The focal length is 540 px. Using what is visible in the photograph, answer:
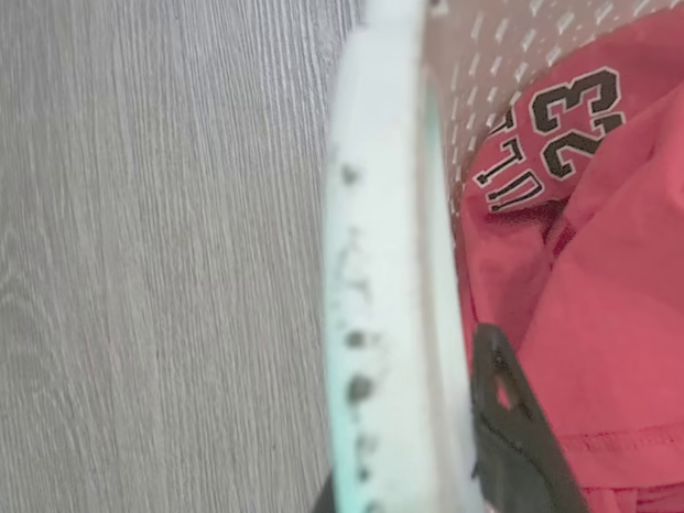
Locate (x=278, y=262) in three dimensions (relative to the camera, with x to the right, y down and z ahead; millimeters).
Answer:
(-37, 3, 343)

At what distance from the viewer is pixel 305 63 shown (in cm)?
34.9

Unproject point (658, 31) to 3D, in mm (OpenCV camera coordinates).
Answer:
(89, -66, 139)

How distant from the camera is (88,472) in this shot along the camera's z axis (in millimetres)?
354

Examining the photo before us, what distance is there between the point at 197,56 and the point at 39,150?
110 millimetres

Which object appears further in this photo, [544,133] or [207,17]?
[207,17]

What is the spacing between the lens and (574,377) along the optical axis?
0.427 ft

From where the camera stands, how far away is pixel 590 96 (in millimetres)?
152

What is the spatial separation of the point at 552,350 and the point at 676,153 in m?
0.058

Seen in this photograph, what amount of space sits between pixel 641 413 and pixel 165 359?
0.288 metres

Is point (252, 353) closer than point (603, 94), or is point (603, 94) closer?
point (603, 94)

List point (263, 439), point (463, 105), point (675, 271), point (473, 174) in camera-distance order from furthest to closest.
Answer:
point (263, 439) > point (473, 174) > point (463, 105) > point (675, 271)

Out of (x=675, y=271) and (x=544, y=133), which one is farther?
(x=544, y=133)

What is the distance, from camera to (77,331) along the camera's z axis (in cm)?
35.8

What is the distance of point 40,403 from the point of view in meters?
0.361

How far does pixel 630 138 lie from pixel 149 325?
0.976 ft

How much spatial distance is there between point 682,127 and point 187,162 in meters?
0.296

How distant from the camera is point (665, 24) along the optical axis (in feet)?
0.453

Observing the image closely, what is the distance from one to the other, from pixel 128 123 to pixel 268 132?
84 millimetres

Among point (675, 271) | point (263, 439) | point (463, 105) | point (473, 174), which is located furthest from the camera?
point (263, 439)

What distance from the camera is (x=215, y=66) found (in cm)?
35.7

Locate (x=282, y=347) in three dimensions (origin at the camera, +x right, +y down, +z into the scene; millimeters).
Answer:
(-35, 55, 340)

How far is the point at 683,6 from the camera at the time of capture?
139 mm
